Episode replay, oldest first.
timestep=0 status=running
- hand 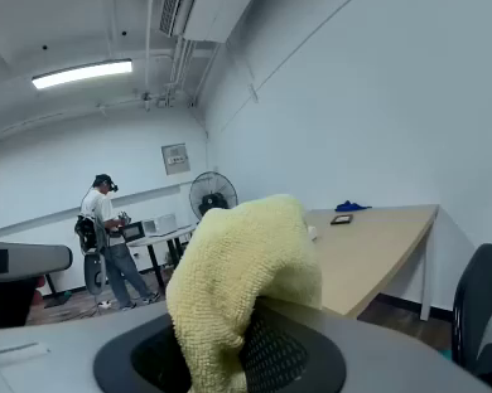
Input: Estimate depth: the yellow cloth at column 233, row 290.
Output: Maybe 0.08 metres.
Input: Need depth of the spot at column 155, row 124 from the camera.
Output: 3.24 metres or so.
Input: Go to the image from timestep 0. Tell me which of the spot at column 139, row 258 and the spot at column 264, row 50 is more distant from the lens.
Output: The spot at column 139, row 258, by depth.
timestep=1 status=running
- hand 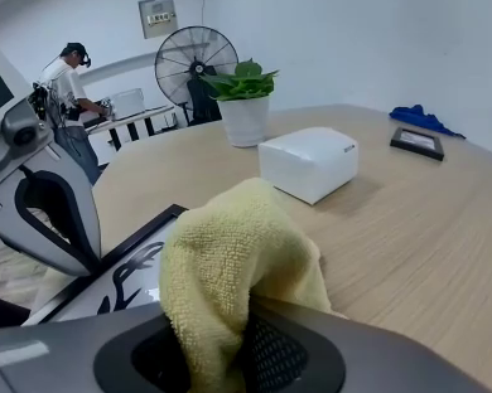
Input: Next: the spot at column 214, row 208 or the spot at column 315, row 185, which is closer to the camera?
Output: The spot at column 214, row 208, by the look of it.
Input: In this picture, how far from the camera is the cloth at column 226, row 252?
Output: It's about 0.08 metres away.
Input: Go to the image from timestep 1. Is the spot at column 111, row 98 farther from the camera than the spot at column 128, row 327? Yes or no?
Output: Yes
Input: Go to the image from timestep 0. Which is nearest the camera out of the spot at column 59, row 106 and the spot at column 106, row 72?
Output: The spot at column 106, row 72 is the nearer one.
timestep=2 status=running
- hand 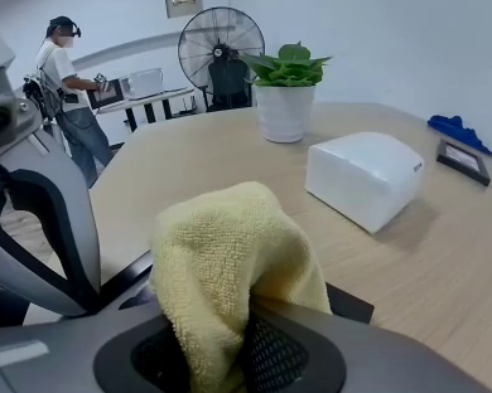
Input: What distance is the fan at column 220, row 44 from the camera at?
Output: 1.54 metres, roughly.
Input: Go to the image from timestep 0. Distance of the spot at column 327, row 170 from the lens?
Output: 1.50 metres.
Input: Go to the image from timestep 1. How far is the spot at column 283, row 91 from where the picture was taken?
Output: About 1.33 metres from the camera.
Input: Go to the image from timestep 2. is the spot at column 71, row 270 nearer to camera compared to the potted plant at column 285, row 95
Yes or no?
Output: Yes
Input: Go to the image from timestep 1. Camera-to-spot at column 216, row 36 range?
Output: The depth is 1.55 metres.
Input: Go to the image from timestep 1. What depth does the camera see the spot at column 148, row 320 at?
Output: It's 0.06 metres away.
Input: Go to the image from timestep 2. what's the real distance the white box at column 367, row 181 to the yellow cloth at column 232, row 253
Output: ~0.13 metres
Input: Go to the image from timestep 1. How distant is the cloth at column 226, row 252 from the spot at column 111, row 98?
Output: That's roughly 1.96 metres.
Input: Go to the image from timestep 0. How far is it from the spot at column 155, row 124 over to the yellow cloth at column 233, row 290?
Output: About 3.86 metres, straight-line.
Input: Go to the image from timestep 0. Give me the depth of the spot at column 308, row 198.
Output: The depth is 1.75 metres.
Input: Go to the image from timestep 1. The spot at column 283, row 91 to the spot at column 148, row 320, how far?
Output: Around 1.55 metres, point to point.
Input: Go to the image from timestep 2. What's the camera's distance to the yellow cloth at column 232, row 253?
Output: I'd estimate 0.08 metres.
